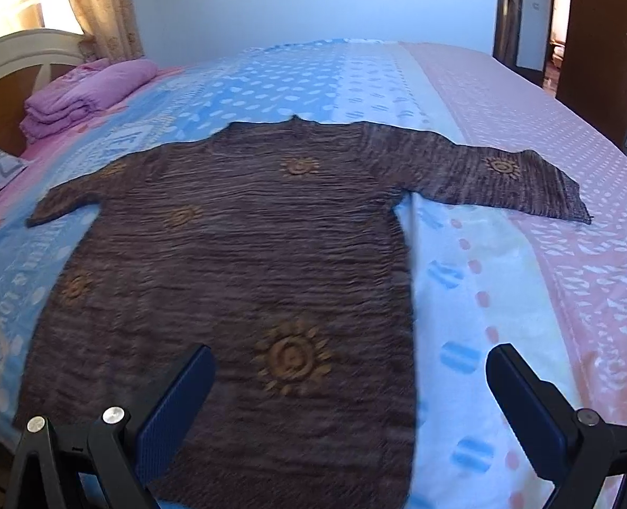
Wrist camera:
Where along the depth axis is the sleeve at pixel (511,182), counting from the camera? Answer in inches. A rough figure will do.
Around 13 inches
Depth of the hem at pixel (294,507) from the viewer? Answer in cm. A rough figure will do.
Around 16 centimetres
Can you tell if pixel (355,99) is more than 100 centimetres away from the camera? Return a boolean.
False
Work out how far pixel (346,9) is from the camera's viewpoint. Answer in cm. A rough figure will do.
Around 175 centimetres
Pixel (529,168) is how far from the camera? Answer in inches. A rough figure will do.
Around 14 inches
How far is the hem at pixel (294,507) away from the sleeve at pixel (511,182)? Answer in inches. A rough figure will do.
Around 16 inches
